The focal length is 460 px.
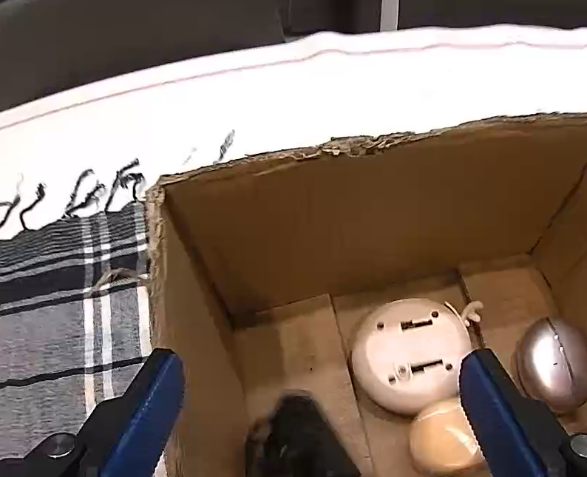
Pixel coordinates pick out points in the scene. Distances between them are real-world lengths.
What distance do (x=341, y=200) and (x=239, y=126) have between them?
22.4 cm

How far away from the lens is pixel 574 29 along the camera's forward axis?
46.7 centimetres

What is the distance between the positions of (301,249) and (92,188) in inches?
9.40

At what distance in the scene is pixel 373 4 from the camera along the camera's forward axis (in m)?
1.301

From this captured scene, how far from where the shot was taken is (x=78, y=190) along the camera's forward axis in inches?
15.06

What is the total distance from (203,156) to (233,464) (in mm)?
268

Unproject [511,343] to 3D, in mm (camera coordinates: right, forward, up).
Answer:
(144, 270, -70)

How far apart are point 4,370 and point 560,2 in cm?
76.4

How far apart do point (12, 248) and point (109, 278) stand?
11.7 centimetres

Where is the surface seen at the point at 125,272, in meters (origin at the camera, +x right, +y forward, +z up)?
(-0.130, 0.334, -0.026)

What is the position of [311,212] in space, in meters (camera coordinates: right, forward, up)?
(0.008, 0.214, 0.012)

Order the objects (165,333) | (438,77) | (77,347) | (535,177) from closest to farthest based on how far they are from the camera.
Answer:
(165,333) < (535,177) < (77,347) < (438,77)

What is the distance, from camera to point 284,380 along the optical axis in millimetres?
273

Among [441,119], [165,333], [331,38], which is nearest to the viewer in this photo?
[165,333]

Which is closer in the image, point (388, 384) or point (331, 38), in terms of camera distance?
point (388, 384)

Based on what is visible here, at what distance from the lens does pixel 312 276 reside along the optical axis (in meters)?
0.270

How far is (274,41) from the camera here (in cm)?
47.4

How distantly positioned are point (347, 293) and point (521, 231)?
12.5cm

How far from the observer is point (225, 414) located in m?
0.206

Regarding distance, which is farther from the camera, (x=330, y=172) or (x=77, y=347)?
(x=77, y=347)

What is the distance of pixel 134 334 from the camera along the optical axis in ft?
1.009

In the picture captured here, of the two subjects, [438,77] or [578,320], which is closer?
[578,320]

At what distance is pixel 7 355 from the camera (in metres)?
0.303
